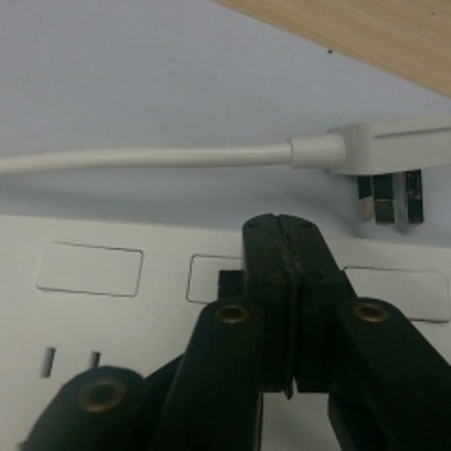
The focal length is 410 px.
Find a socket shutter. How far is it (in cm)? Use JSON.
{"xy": [89, 271], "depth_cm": 12.0}
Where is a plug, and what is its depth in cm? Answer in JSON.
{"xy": [386, 156], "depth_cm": 12.1}
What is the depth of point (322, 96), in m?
0.170
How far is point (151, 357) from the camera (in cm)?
11.1
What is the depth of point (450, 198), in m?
0.152
